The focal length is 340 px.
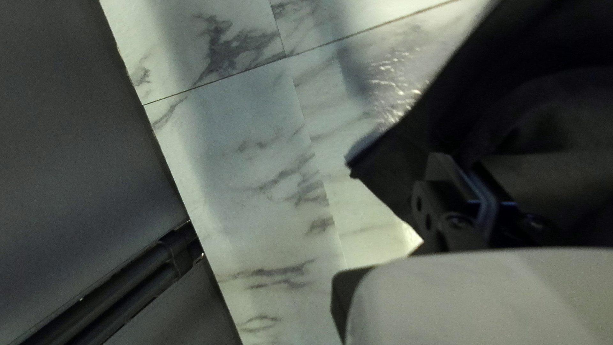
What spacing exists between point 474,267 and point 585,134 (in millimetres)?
167

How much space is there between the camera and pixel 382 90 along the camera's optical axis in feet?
0.775

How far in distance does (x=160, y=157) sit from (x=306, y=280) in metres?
0.188

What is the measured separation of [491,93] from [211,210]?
25.6 cm

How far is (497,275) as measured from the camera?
0.072m

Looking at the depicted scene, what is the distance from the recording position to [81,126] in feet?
0.989

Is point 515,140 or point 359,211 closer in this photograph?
point 515,140

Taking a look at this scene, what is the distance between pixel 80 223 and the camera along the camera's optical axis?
28.4 centimetres

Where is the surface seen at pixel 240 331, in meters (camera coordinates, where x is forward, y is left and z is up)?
(0.390, 0.077, -0.170)

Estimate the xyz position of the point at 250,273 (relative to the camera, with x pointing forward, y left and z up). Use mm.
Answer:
(350, 58, -94)

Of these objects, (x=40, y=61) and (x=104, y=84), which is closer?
(x=40, y=61)

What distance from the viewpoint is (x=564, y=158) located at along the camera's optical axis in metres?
0.191

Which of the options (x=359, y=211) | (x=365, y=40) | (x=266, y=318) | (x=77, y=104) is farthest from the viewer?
(x=266, y=318)

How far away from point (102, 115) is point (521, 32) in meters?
0.334

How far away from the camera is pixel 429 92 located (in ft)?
0.727

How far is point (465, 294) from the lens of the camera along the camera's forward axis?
6.8cm

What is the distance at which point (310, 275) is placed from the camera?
0.322m

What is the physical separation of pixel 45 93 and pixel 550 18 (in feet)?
1.186

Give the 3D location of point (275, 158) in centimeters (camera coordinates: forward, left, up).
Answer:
(28.8, 2.7, 1.8)

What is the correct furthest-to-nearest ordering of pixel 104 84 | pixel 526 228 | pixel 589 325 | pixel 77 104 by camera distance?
pixel 104 84, pixel 77 104, pixel 526 228, pixel 589 325

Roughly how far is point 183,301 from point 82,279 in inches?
4.51

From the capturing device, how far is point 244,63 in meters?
0.266

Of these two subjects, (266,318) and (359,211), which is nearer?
(359,211)
